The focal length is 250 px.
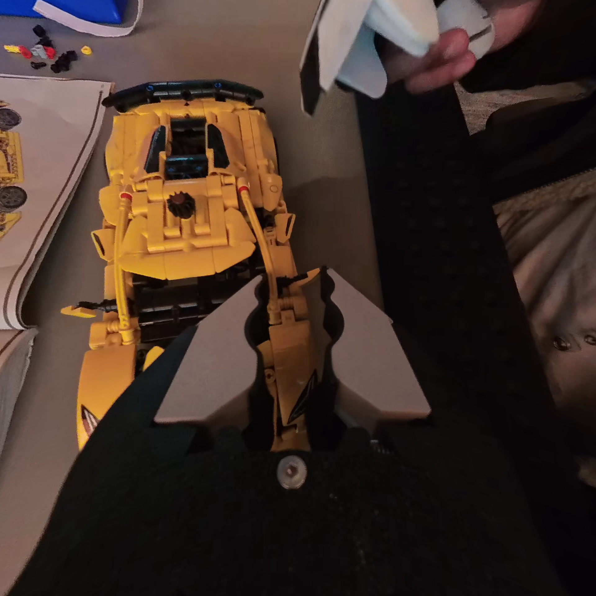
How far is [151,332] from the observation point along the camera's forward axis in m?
0.139

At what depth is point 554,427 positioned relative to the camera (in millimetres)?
160

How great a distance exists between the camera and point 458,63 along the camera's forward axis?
0.552ft

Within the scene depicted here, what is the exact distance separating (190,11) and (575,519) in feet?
1.925

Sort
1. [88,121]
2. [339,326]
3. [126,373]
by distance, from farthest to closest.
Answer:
[88,121]
[126,373]
[339,326]

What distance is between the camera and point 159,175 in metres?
0.145

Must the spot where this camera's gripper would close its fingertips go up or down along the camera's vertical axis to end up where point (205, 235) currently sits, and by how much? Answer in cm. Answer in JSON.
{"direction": "up", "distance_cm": 2.0}

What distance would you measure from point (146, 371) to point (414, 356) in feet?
0.275

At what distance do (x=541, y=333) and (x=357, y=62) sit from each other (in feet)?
0.769

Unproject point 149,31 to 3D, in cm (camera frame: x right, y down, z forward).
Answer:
(-17.2, -30.9, 29.0)

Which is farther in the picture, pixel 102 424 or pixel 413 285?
pixel 413 285

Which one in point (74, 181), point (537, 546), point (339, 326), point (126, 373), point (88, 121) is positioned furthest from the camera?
point (88, 121)

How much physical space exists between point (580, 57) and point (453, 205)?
0.135 m

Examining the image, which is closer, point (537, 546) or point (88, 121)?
point (537, 546)

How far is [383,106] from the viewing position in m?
0.256

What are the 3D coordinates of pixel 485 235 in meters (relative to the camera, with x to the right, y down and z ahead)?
(0.154, -0.052, 0.205)

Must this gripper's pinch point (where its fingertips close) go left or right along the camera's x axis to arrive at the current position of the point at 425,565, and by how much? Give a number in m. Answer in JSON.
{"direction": "right", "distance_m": 0.020}

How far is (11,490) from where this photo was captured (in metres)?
0.149

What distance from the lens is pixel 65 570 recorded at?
39 millimetres

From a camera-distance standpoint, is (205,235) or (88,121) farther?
(88,121)

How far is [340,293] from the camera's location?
0.113 meters

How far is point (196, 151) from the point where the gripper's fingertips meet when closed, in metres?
0.113

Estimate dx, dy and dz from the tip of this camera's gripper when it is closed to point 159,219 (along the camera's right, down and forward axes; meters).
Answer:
(-0.075, -0.028, -0.018)

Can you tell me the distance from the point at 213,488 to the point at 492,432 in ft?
0.612

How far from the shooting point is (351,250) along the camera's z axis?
221mm

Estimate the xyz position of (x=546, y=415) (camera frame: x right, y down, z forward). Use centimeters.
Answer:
(16.1, 7.6, 16.2)

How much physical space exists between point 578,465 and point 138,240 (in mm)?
301
